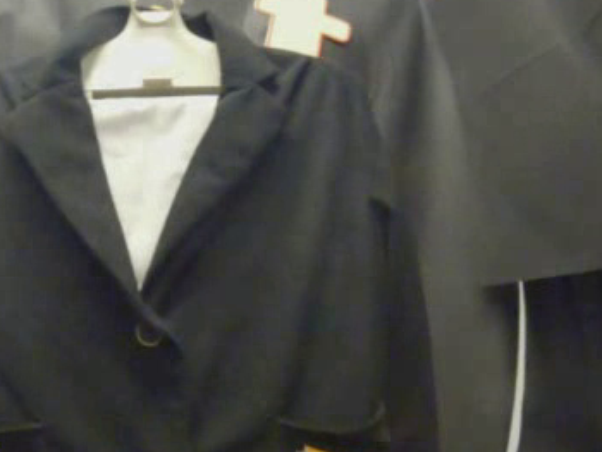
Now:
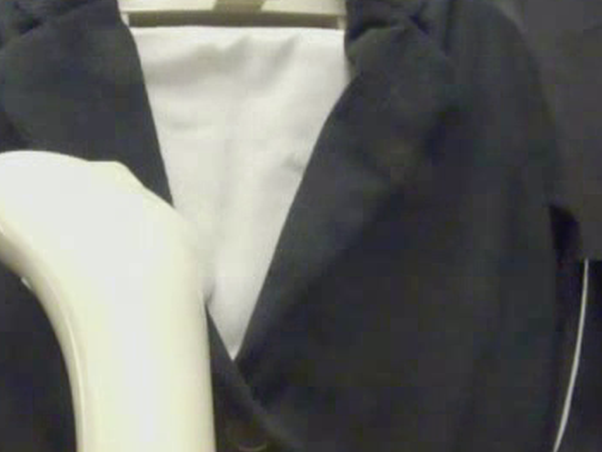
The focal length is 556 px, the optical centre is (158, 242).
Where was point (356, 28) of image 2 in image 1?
[223, 93]
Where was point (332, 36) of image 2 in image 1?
[210, 99]
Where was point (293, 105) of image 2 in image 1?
[180, 141]
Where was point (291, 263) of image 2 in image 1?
[169, 229]
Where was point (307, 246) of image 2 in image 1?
[179, 219]
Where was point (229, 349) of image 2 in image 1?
[133, 279]
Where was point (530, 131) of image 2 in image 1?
[355, 150]
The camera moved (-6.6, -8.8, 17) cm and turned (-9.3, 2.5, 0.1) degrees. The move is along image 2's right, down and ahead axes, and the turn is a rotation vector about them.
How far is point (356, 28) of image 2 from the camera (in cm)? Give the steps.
In image 1: (223, 93)
Lens distortion: too large to triangulate
Depth: about 25.8 cm
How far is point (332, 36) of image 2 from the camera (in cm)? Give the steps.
In image 1: (210, 99)
Lens distortion: too large to triangulate
Depth: about 26.2 cm
